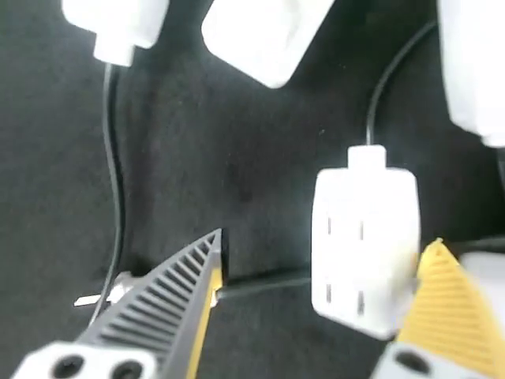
What's your best estimate of how long the white plug seen at x=365, y=212 is? No need to be exact.
2 inches

Exceeds 3.1 inches in width: the white plug seen at x=365, y=212?
no

Give me the depth of the white plug seen at x=365, y=212. No need to be exact.
4 inches

